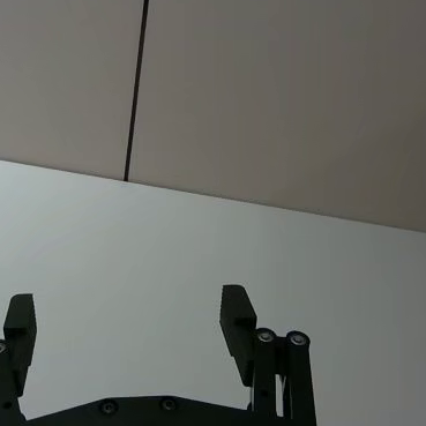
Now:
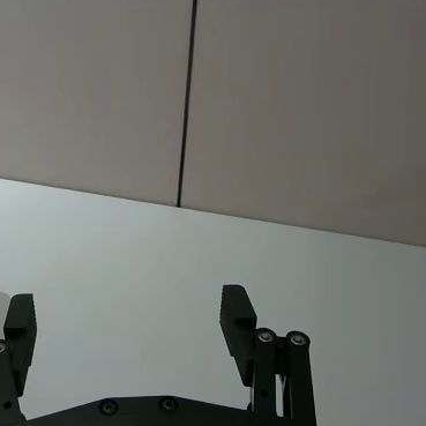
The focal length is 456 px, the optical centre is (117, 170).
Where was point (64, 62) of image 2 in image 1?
[3, 20]
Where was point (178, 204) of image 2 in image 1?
[126, 179]
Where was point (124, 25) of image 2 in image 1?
out of view
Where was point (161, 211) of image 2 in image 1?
[110, 186]
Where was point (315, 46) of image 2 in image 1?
[274, 15]
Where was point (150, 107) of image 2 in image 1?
[98, 74]
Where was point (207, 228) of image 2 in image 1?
[155, 202]
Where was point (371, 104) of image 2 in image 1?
[324, 78]
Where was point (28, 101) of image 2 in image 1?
out of view
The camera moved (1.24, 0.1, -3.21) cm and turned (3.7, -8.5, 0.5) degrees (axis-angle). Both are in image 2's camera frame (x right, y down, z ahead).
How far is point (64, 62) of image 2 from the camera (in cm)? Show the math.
In image 1: (3, 20)
Lens distortion: small
Corrected for the turn = (3, 20) rotated by (-3.7, 8.5, -0.5) degrees = (73, 56)
Parallax in x = 73 − 64 = 9 px, too small to triangulate
Estimated depth ≈ 46.9 cm
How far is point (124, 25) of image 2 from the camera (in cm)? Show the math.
In image 1: out of view, so can't triangulate
Estimated depth ≈ 43.0 cm
